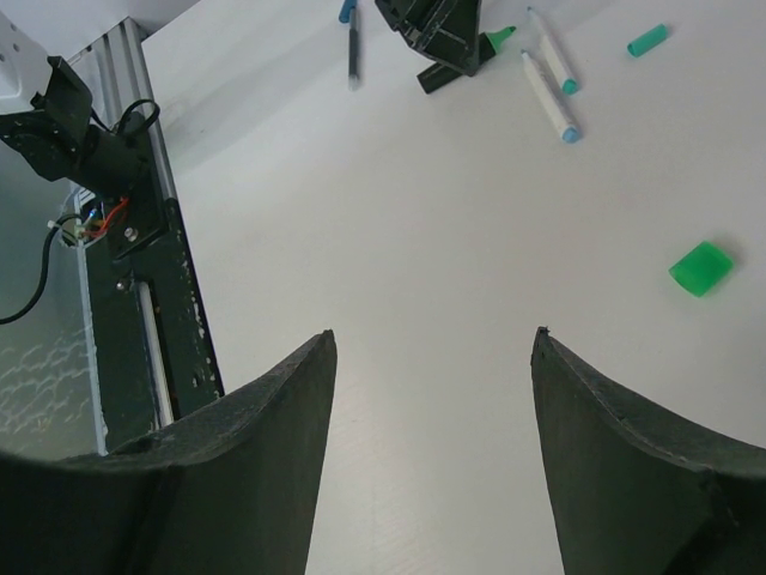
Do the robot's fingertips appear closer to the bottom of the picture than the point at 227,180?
yes
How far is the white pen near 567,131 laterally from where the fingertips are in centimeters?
right: 10.3
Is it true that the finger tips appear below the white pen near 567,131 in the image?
yes
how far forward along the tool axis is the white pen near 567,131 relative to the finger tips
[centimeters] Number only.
27.0
